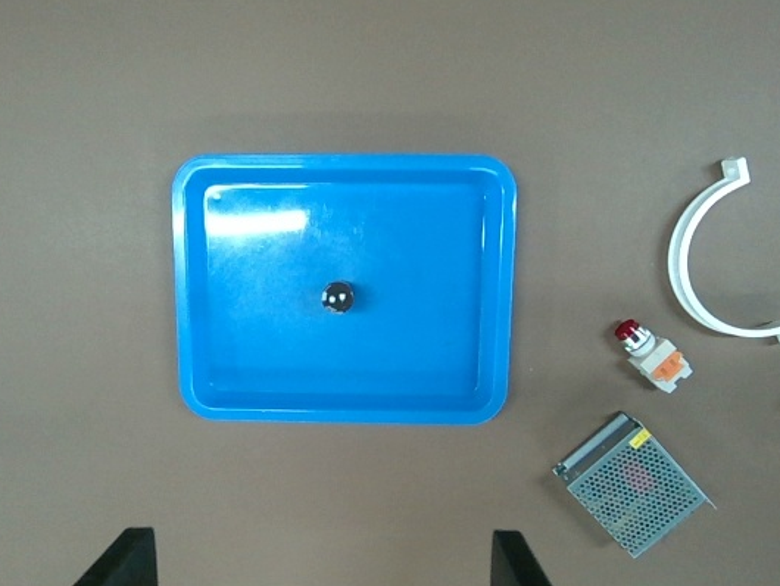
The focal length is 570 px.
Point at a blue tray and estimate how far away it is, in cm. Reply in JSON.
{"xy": [236, 399], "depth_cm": 59.9}
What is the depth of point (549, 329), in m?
0.592
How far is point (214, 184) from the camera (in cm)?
57.4
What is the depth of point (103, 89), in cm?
56.5
